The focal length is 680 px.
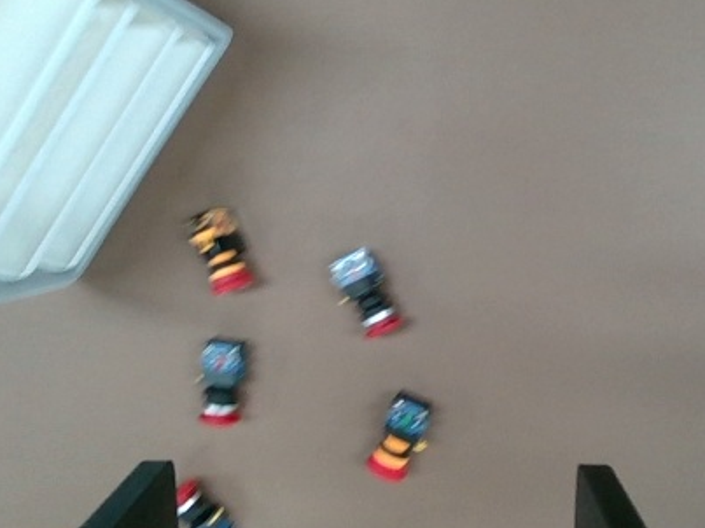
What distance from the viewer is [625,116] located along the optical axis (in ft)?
1.866

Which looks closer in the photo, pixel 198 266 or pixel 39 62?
pixel 39 62

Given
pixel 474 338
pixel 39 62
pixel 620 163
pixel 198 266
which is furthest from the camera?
pixel 198 266

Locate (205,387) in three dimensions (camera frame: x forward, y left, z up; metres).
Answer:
(0.651, 0.135, -0.115)

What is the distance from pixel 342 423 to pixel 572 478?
221 millimetres

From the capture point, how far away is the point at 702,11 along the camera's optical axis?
54.6 cm

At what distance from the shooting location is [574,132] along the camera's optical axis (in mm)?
579

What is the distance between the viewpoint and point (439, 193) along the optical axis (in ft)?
1.994

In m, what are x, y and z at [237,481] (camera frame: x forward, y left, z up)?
(0.680, 0.111, -0.212)

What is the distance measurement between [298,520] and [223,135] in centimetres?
37.6

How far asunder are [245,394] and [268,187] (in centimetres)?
19.9

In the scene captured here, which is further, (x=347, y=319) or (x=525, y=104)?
(x=347, y=319)

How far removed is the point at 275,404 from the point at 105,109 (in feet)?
1.002

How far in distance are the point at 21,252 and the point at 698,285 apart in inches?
22.77

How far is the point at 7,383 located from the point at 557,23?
0.633m

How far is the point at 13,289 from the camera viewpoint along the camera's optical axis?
591 millimetres

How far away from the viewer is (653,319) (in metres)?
0.585

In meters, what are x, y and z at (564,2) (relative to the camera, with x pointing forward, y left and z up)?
(0.567, -0.184, 0.227)

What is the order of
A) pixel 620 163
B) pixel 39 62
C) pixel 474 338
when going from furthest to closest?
1. pixel 474 338
2. pixel 620 163
3. pixel 39 62

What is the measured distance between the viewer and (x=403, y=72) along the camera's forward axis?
60.1cm

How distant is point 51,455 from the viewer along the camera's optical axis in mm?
715

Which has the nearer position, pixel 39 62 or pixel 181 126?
pixel 39 62

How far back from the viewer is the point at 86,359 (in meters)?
0.695
